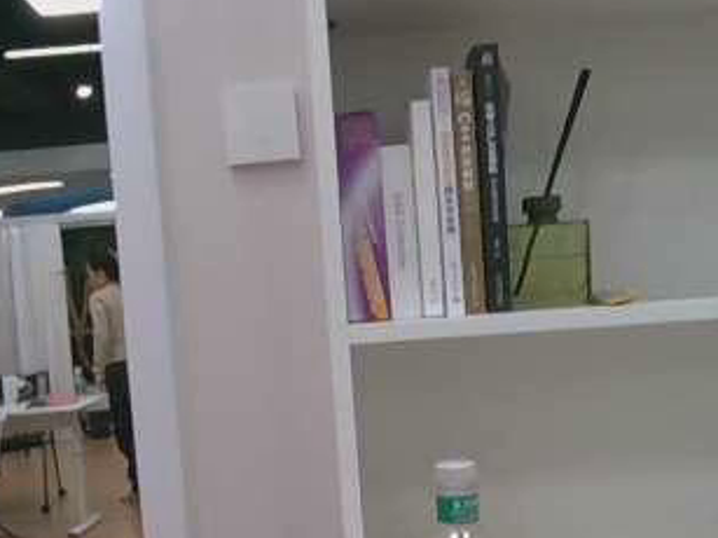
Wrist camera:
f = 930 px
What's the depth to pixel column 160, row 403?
1.081 m
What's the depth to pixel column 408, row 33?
1.098 m
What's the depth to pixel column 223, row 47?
1.104 m
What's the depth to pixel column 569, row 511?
1.090 m
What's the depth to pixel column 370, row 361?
1.079 m
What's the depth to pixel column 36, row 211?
5.716 m
